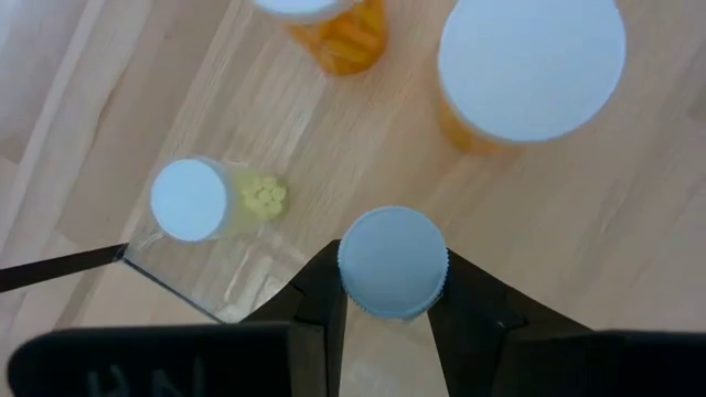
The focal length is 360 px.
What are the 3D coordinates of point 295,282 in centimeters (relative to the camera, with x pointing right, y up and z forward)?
(-1.3, -1.8, 7.8)

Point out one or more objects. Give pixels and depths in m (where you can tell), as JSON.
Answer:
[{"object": "small white-capped medicine bottle", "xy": [392, 263], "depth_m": 0.086}, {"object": "clear shelf", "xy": [211, 277]}]

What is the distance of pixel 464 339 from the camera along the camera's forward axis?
8.0cm

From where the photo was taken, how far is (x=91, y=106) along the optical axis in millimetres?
238

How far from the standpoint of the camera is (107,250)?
6.96 inches

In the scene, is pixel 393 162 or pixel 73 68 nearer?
pixel 393 162

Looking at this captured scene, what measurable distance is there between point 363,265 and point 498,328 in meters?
0.034

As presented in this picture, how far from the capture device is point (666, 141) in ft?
0.601

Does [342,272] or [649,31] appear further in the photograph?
[649,31]

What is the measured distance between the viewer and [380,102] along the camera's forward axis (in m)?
0.162

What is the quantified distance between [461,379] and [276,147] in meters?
0.127

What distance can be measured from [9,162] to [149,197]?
11.4cm

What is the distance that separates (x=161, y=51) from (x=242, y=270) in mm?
157

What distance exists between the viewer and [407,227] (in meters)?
0.085

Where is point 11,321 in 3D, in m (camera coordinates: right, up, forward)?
(-0.248, -0.086, 0.255)

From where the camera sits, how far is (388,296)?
85 millimetres

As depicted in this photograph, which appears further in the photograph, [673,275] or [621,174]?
[673,275]

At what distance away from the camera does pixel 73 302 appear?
9.68 inches
